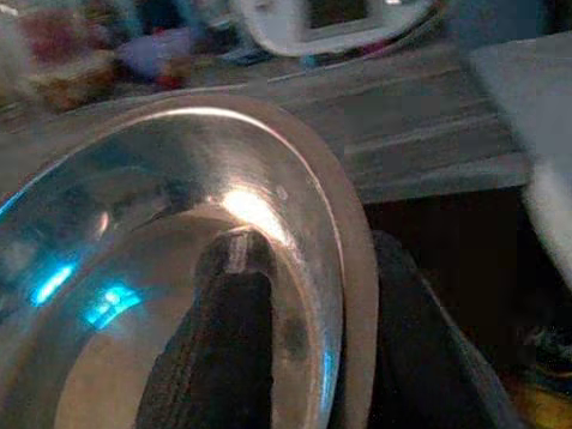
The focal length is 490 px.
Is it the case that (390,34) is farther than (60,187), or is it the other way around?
(390,34)

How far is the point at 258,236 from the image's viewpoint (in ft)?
0.449

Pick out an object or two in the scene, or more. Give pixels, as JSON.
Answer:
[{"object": "steel plate", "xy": [185, 302]}]

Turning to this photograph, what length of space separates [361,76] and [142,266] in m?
0.440

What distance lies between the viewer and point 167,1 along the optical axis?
33.48 inches

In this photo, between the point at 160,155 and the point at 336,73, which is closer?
the point at 160,155

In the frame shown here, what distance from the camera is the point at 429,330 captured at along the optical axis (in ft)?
0.214

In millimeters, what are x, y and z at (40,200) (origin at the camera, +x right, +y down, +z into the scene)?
(-85, -5, 164)

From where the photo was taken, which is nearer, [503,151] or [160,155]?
[160,155]

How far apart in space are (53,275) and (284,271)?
92 mm

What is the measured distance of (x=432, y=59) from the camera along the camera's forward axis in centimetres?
53.8

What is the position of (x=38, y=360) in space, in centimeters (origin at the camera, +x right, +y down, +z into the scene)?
(-8.2, 4.9, 15.7)

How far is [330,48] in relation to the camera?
0.609m

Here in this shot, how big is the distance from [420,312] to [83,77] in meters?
0.767

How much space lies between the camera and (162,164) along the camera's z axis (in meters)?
0.154

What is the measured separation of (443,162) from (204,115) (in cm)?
23.3

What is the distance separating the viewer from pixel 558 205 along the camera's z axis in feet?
0.844

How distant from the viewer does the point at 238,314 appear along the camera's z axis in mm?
70
